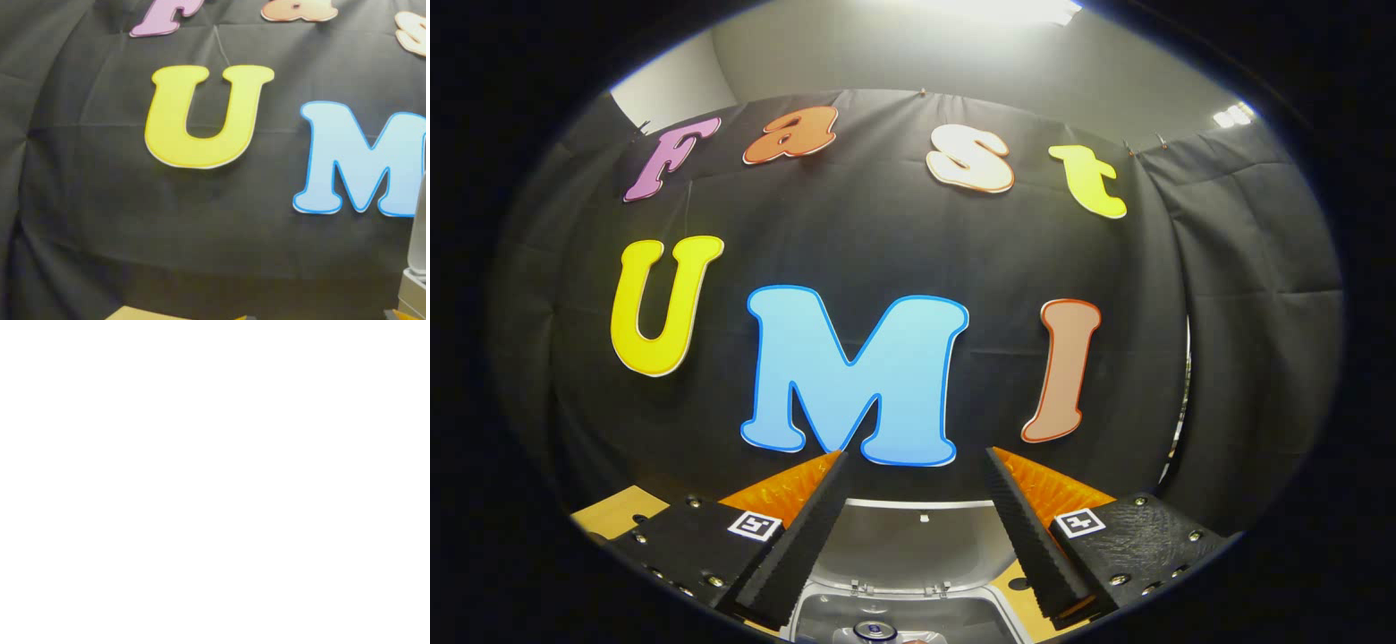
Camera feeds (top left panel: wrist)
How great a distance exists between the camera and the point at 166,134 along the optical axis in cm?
72.6

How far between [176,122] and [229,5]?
1.662ft

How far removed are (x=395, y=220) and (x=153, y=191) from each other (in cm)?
67.3

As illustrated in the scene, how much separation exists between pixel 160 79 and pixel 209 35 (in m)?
0.22

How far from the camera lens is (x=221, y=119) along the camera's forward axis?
0.73m

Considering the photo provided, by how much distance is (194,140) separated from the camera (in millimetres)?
714

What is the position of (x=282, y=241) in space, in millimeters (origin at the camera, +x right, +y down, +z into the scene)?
(171, 236, 655)

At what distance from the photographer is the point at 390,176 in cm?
62.9

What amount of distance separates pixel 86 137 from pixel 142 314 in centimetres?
60.4

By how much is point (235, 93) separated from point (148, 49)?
0.36 m

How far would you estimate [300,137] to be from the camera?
695 millimetres

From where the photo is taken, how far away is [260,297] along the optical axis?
0.64 metres

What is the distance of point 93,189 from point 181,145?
306mm

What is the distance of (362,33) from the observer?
28.54 inches

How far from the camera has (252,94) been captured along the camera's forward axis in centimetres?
72.2

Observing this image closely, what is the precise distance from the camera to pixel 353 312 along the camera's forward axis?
0.59 meters

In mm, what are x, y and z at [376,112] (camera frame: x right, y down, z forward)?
(452, -169, 677)

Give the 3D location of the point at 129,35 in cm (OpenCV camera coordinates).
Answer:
(-33.1, -47.9, 84.4)
